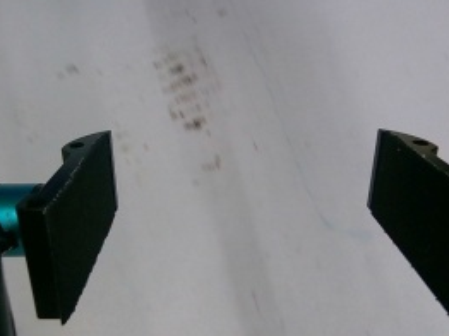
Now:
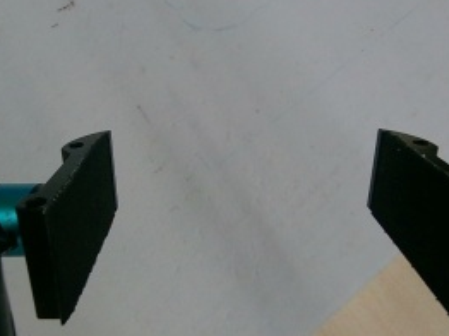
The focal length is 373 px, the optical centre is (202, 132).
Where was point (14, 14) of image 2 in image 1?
[162, 160]
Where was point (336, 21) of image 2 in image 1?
out of view
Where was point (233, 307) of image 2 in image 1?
out of view
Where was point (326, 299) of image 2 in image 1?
out of view
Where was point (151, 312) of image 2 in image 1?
out of view
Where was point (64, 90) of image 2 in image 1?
[188, 252]
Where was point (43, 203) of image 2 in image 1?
on the gripper
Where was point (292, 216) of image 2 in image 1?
out of view
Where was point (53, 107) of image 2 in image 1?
[174, 267]
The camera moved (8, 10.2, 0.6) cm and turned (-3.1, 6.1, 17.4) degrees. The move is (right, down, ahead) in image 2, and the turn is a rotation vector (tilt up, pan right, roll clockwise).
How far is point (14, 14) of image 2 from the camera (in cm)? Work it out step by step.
Match in image 1: (162, 160)
Lens distortion: small
Without the rotation = (162, 160) rotated by (3.1, -6.1, -17.4) degrees = (129, 157)
Disparity in y = 157 - 14 = 143 px
Pixels from centre = 157 - 132 = 25 px
Depth = (focal length × move down - pixels from centre × move ahead) / disparity = (373 × 10.2 - 25 × 0.6) / 143 = (3804.6 - 15) / 143 = 3789.6 / 143 = 26.5 cm
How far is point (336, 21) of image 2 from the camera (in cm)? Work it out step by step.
Match in image 1: out of view, so can't triangulate
Depth by eye ≈ 28.1 cm
